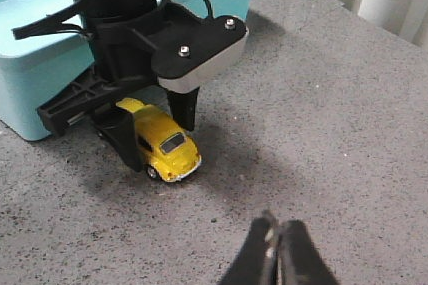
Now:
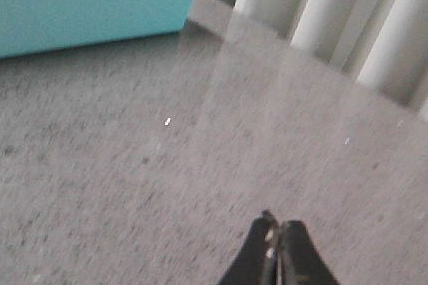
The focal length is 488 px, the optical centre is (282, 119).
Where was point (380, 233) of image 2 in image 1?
out of view
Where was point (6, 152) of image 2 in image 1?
[94, 236]
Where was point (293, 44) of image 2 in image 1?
[359, 17]
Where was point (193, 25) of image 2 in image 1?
[255, 16]
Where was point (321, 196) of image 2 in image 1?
[387, 233]
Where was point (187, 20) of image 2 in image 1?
[249, 11]
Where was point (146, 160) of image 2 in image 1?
[216, 219]
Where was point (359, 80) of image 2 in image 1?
out of view
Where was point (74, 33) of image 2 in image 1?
hidden
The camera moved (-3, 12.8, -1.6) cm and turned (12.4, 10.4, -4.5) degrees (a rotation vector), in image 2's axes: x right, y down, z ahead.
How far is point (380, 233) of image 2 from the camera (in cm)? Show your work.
Match in image 1: out of view, so can't triangulate
Estimated depth: about 40.7 cm
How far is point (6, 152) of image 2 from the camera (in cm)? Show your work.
Match in image 1: (94, 236)
Lens distortion: small
With the camera's turn undone = (94, 236) rotated by (-12.4, -10.4, 4.5) degrees = (-54, 352)
Shift in y = 352 - 152 = 200 px
Pixels from centre = 352 - 119 = 233 px
Depth = (focal length * move down - pixels from centre * move ahead) / shift = (488 * 12.8 - 233 * (-1.6)) / 200 = (6246.4 - (-372.8)) / 200 = 6619.2 / 200 = 33.1 cm
